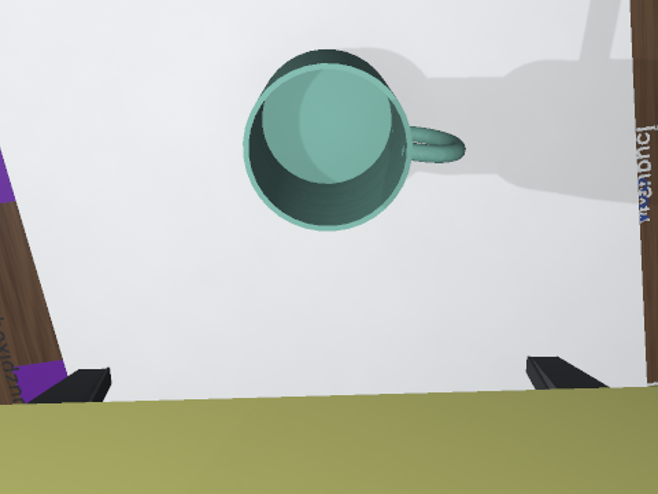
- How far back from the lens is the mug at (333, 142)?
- about 52 cm
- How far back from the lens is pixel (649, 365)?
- about 58 cm
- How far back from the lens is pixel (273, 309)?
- about 56 cm
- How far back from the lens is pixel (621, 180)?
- about 54 cm
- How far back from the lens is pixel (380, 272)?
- about 55 cm
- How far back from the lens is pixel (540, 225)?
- about 55 cm
